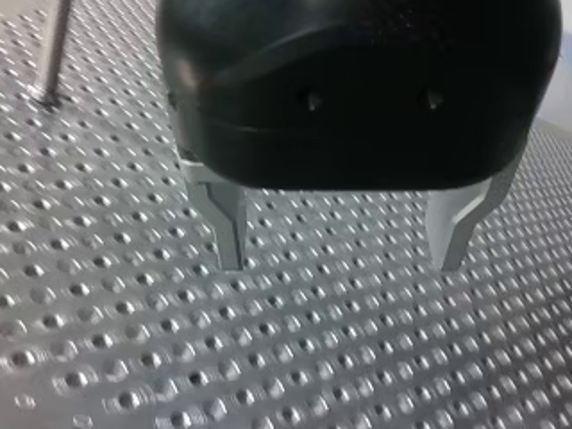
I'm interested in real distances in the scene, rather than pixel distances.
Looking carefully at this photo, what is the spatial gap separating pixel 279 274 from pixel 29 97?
0.183 m

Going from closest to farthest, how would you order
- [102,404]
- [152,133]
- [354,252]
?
1. [102,404]
2. [354,252]
3. [152,133]

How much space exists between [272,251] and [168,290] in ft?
0.228

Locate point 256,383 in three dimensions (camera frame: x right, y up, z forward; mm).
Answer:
(-12, -70, 222)

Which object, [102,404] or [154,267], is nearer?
[102,404]

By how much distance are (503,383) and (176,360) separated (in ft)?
0.562

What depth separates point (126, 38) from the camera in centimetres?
44.7

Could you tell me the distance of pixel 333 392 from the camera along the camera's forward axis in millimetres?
233

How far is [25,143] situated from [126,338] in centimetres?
13.5

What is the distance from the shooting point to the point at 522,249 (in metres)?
0.411

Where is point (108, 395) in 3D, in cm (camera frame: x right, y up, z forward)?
(-6.4, -6.5, 19.5)

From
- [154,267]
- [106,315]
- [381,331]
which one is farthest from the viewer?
[381,331]

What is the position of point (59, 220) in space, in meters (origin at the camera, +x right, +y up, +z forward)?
(-0.105, -0.003, 0.255)

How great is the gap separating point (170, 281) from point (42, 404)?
0.080 metres

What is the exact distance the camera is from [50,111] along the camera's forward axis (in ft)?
1.070

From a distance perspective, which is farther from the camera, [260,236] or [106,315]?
[260,236]

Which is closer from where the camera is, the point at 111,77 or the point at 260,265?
the point at 260,265

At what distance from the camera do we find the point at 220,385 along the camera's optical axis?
215 mm

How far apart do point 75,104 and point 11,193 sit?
10.0 cm

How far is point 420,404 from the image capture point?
24.6cm

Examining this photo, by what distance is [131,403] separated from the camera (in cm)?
19.6

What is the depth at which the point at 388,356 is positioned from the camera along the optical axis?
26.3cm

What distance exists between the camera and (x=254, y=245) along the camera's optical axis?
294 millimetres
